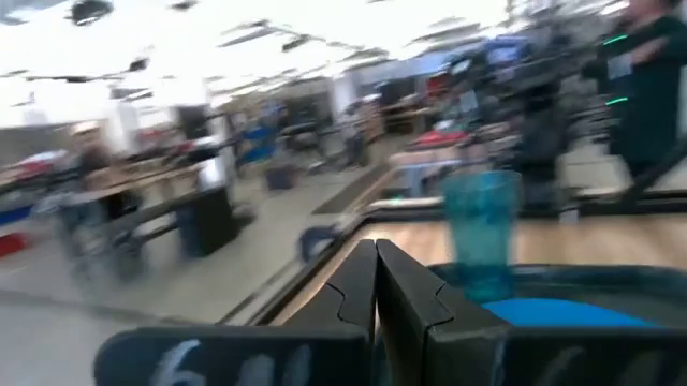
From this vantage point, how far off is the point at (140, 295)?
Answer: 2.86 meters
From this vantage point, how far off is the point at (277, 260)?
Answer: 3.07 meters
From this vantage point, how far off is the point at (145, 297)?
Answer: 2.79 meters
